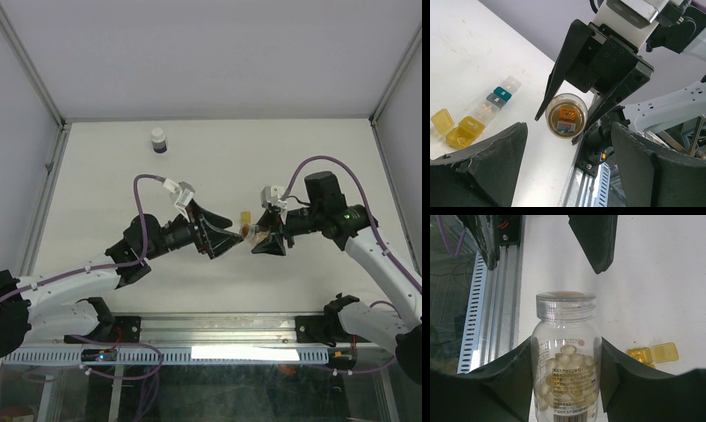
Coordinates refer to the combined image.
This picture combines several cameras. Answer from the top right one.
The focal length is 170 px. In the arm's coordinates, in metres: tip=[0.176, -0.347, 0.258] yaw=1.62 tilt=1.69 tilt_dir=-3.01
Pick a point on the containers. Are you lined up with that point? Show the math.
Containers: pixel (486, 111)
Going straight down, the gripper lands at: (490, 202)
Offset right in the picture ≈ -0.074 m
Offset up in the picture ≈ 0.154 m
Picture right, in the arm's axes = (cos(yaw), sin(yaw)) = (cos(1.62), sin(1.62)) = (-0.049, 0.999)
Picture up, in the arm's axes = (-sin(yaw), cos(yaw)) = (-0.999, -0.049)
Move = offset right · picture right + offset up · picture up = -0.074 · (-0.049, 0.999) + 0.154 · (-0.999, -0.049) = (-0.150, -0.081) m
Goal = tip + move = (0.176, -0.347) + (-0.150, -0.081) = (0.026, -0.428) m
Distance to move = √((-0.150)² + (-0.081)²) = 0.170 m
Lined up (within 0.02 m)? 0.170 ≥ 0.02, so no
